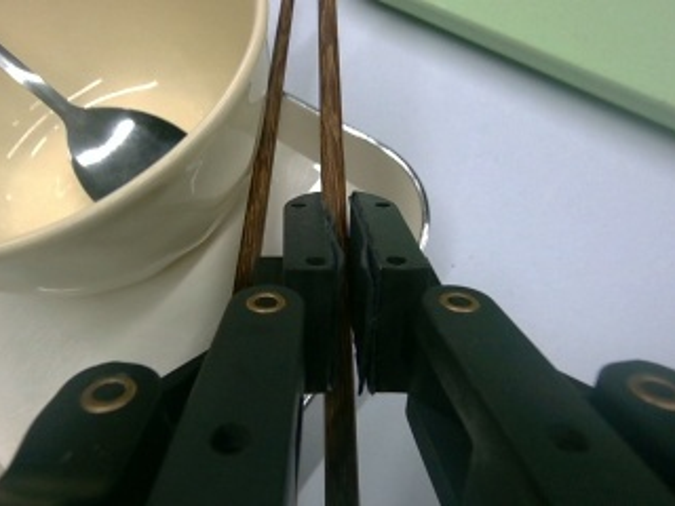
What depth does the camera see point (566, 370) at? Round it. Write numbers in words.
Five inches

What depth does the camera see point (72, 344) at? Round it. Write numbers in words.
Five inches

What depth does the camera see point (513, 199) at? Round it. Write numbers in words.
Six inches

